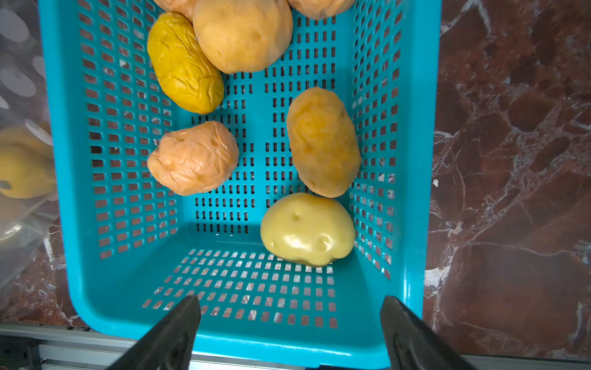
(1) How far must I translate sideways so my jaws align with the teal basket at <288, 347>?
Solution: Left: 0.1 cm.
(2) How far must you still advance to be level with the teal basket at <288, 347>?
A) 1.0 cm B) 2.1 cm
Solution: B)
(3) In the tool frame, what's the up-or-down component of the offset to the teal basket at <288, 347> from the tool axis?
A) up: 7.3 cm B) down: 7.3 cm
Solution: B)
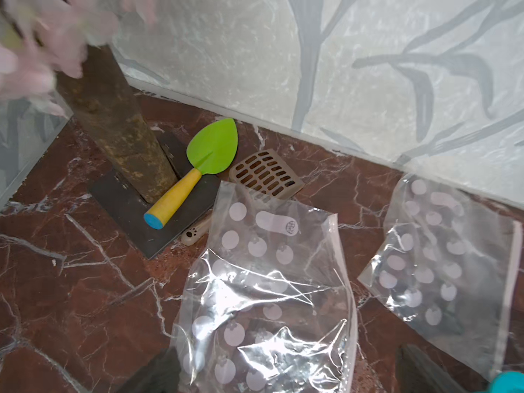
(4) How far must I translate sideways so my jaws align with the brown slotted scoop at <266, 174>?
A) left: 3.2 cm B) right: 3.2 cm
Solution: A)
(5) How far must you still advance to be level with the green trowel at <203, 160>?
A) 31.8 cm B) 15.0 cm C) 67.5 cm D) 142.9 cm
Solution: A)
